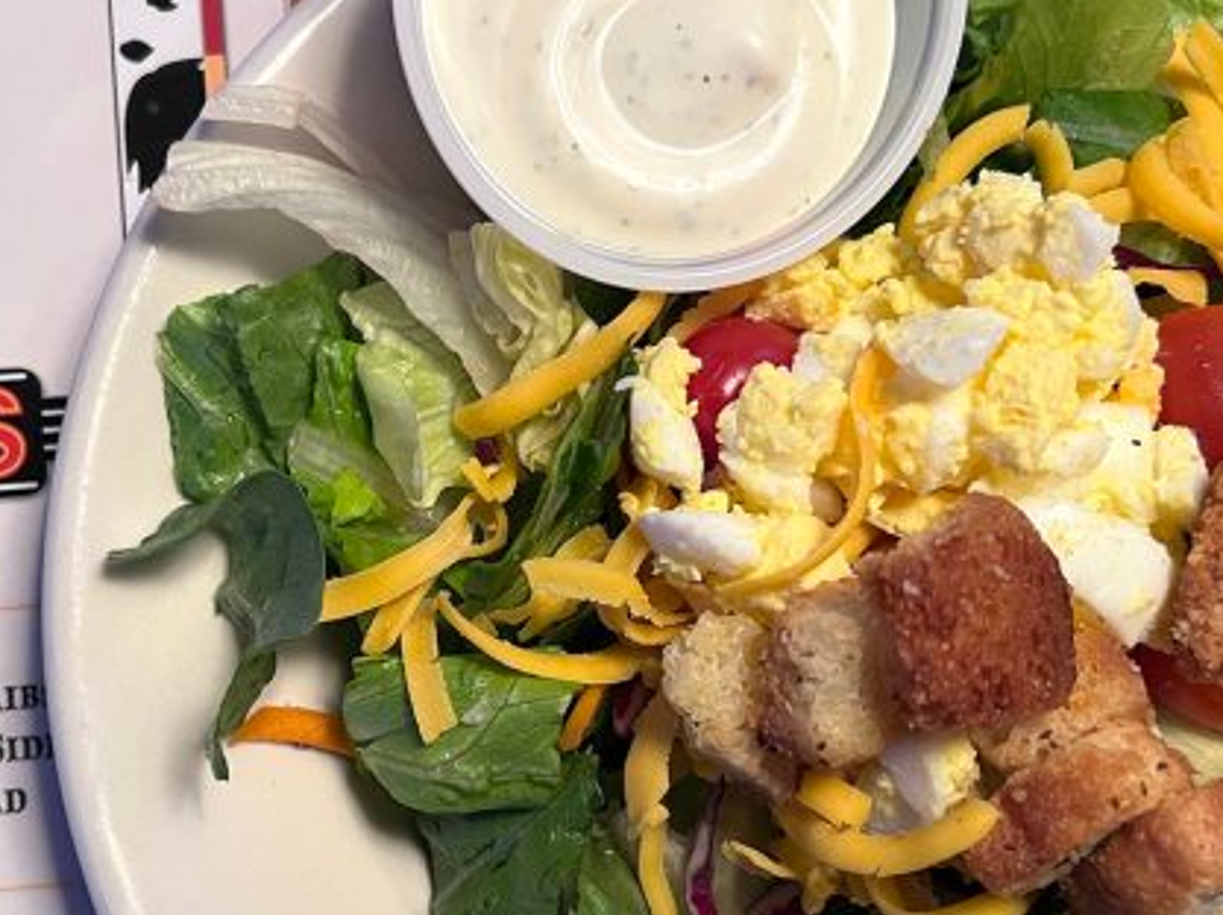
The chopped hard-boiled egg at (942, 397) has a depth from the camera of 30 cm.
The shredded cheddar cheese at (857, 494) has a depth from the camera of 31 cm.
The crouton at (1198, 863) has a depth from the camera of 29 cm.
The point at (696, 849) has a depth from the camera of 34 cm.
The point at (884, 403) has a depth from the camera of 31 cm.
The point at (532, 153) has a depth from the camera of 32 cm.
